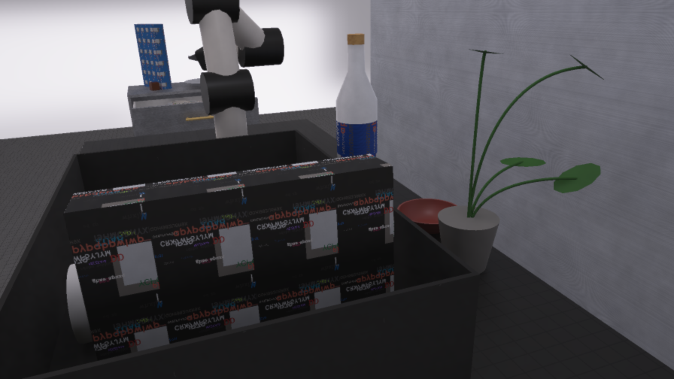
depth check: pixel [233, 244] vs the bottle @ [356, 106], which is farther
The bottle @ [356, 106] is farther.
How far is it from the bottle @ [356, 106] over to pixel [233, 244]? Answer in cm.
I get 47.6 cm.
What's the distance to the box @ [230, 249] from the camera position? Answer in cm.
The box @ [230, 249] sits about 43.4 cm away.
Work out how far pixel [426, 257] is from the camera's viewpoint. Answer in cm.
51.2 cm.
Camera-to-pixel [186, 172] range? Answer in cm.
The depth is 90.7 cm.
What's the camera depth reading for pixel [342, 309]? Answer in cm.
That's 39.1 cm.
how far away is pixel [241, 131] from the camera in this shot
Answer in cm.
Maybe 101.8 cm.
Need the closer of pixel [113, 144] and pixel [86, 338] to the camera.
Pretty sure it's pixel [86, 338].
